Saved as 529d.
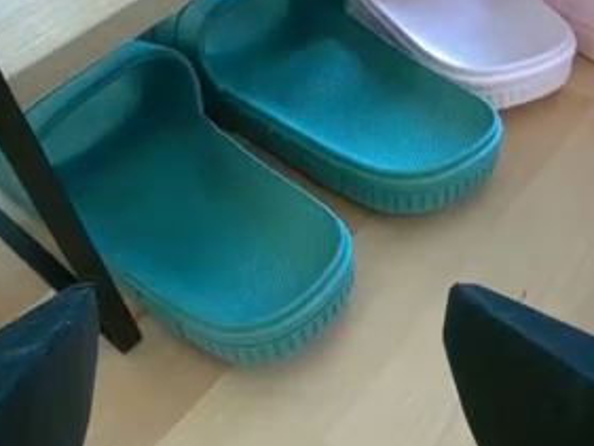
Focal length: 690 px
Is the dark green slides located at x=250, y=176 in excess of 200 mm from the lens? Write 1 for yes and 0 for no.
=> 1
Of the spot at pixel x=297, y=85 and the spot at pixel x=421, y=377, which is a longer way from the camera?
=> the spot at pixel x=297, y=85
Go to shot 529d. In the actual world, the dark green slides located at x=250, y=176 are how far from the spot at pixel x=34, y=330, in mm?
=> 231 mm
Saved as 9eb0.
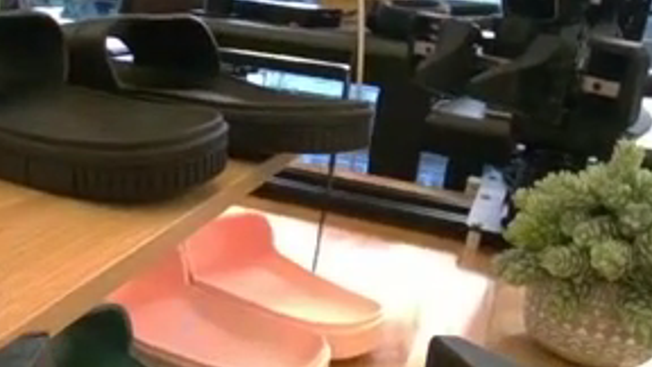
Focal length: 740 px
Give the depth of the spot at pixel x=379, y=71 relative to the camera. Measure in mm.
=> 1183 mm
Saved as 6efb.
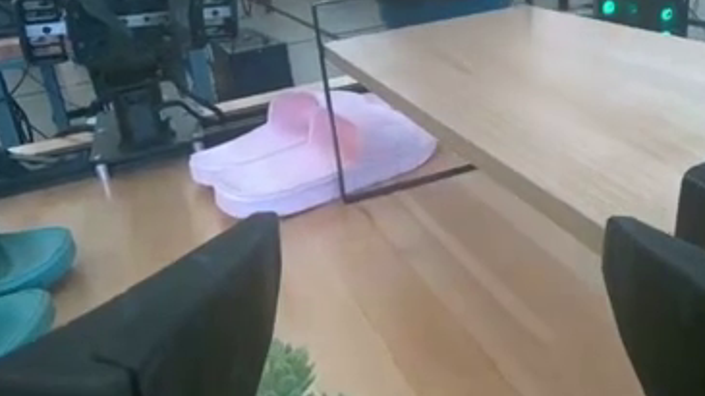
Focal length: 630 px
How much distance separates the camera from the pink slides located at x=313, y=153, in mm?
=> 635 mm
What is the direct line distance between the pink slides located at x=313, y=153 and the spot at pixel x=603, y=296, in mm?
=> 321 mm
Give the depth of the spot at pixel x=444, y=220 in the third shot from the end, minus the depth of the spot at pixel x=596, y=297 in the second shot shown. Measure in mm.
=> -173 mm
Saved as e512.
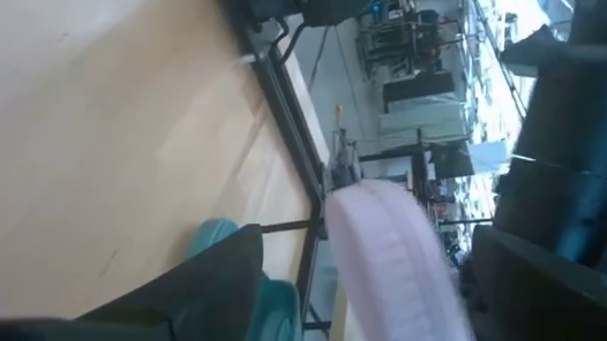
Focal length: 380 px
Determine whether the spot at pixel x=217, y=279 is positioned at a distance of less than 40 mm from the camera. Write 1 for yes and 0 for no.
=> 0
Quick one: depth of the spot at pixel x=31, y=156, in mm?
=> 225 mm
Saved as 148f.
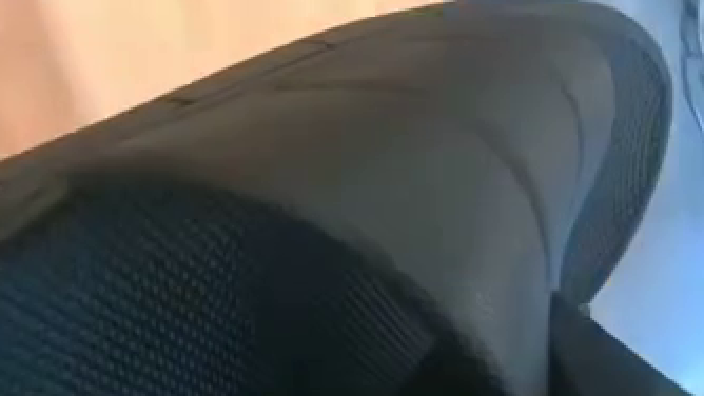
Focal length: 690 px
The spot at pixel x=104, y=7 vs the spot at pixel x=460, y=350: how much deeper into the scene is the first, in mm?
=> 338 mm
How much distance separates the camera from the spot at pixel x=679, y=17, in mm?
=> 2825 mm
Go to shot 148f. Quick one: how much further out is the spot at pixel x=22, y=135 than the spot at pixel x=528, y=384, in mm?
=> 301 mm
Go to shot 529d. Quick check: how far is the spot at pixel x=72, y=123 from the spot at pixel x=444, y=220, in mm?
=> 190 mm
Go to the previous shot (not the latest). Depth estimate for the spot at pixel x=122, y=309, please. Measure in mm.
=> 61 mm
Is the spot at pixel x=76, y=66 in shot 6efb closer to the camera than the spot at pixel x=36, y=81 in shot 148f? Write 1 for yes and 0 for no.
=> 0
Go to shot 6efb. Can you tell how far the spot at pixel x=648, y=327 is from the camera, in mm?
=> 90 mm
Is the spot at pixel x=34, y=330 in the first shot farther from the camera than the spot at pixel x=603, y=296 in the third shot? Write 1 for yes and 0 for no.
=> 0
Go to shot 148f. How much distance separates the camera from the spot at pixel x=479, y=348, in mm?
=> 76 mm
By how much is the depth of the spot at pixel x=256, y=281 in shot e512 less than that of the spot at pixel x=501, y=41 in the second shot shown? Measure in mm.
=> 504 mm
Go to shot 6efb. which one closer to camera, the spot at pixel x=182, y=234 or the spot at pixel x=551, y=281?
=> the spot at pixel x=551, y=281
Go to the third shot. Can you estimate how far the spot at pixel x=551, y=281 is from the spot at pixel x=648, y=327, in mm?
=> 365 mm
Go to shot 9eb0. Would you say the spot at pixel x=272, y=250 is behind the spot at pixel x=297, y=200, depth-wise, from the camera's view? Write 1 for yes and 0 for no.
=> 0
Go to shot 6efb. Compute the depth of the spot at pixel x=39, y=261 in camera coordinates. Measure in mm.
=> 509 mm
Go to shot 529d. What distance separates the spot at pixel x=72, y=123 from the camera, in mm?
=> 342 mm
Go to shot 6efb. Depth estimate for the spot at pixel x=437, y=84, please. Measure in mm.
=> 398 mm
